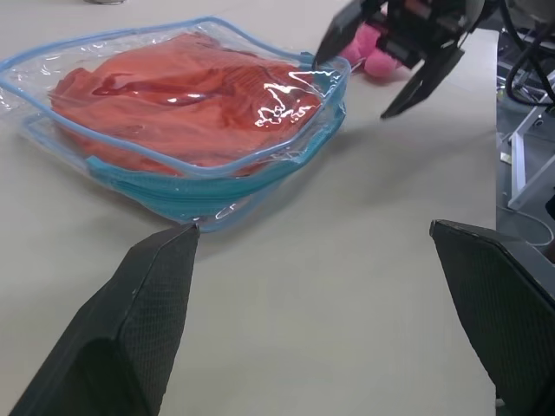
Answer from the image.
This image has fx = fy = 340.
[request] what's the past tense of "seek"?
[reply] Sought
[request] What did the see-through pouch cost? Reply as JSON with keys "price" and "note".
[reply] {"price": null, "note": "can't tell the price from a photo"}
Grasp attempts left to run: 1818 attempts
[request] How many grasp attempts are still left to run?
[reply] 1818 attempts
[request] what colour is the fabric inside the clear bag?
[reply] The fabric inside the bag is orange-red.
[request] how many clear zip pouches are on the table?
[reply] Just one
[request] Roughly how far is the pouch at x=287, y=160 from the spot at x=164, y=214 in the actual scene in cm?
[reply] 7.4cm
[request] From this vantage point, how far off is the pouch at x=287, y=160 in cm?
[reply] 19.4cm
